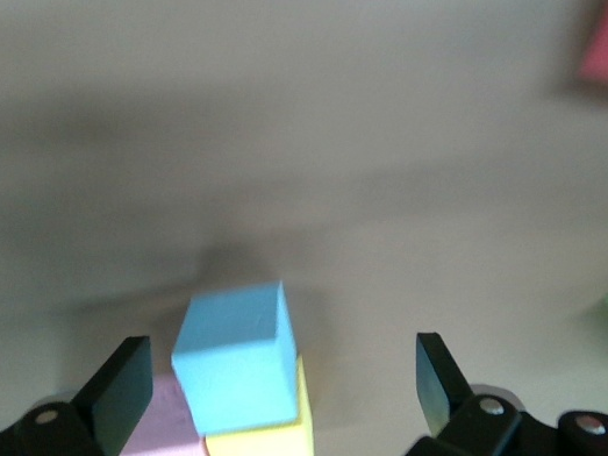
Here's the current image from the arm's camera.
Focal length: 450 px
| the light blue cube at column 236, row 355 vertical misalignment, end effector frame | 4.0 centimetres down. |
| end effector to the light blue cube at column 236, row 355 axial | 6.6 centimetres. |
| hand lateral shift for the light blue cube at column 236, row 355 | 2.9 centimetres to the left. |
